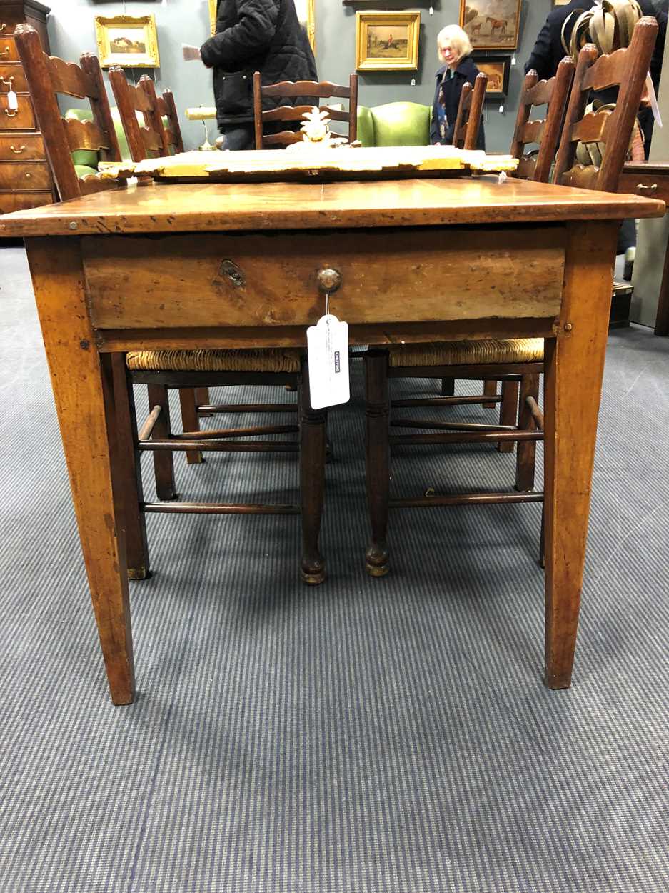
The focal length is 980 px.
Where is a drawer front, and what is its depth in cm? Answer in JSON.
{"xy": [296, 270], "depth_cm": 126.0}
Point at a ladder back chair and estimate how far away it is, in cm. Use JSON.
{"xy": [503, 352], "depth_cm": 170.8}
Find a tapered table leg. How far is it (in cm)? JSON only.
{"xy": [572, 433], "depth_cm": 137.0}
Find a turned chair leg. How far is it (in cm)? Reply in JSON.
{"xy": [378, 459], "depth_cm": 171.4}
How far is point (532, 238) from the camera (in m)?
1.260
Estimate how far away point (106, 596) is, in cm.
142.7
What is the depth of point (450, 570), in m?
1.800
